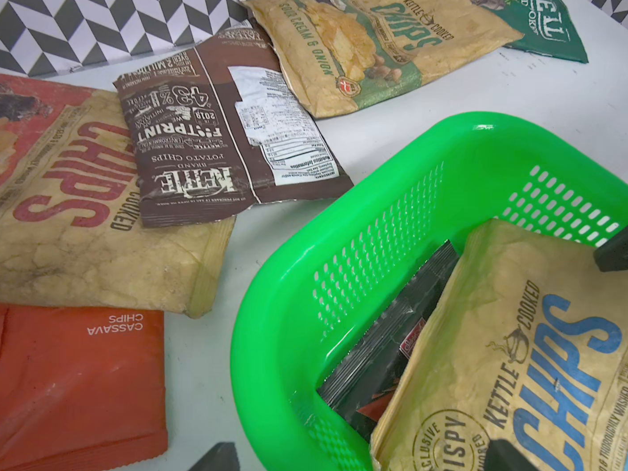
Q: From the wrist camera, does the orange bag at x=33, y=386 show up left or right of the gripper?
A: That's left.
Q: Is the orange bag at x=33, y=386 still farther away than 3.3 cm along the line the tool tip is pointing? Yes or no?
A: Yes
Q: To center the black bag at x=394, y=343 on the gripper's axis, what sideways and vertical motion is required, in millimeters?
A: The gripper should go 38 mm to the right and 57 mm down.
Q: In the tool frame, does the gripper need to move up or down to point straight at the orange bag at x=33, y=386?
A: It's down.
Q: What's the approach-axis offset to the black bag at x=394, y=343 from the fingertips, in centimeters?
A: 11.8 cm along the approach axis.
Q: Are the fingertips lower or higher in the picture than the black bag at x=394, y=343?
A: In the picture, the fingertips appear lower than the black bag at x=394, y=343.
